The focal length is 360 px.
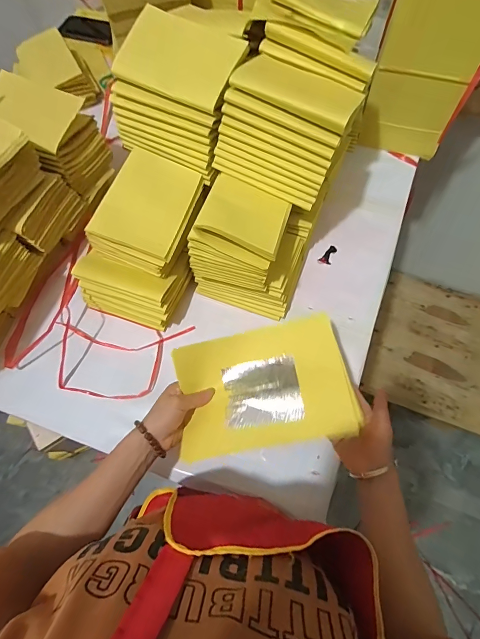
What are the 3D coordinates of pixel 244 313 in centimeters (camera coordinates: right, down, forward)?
(0.8, -1.0, 63.8)

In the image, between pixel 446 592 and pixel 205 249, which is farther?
pixel 446 592

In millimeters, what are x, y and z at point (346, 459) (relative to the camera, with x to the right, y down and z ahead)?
(141, 184, 468)

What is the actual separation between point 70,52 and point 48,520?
0.99m

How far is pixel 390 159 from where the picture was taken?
773mm

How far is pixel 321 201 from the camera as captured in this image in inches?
26.52

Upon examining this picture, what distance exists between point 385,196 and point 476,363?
0.95 metres

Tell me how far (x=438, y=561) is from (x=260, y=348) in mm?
1316

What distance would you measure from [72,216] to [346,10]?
578 mm

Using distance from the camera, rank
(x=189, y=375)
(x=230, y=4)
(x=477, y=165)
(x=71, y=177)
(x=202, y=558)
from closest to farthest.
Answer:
(x=202, y=558), (x=189, y=375), (x=71, y=177), (x=230, y=4), (x=477, y=165)

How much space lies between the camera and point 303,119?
46.3 cm

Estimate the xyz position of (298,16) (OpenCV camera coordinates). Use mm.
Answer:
(95, -491, 576)

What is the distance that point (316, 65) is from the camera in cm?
51.2

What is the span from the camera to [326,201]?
699 mm

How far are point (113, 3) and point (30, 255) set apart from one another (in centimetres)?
48.5

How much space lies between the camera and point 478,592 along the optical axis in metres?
1.23

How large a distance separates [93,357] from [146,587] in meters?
0.45

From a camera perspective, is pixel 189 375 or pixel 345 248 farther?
pixel 345 248

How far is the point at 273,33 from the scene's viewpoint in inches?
19.89

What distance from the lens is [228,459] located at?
0.55 metres

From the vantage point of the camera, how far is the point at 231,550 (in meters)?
0.28

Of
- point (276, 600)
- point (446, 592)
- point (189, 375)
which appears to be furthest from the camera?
point (446, 592)

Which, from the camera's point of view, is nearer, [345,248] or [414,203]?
[345,248]
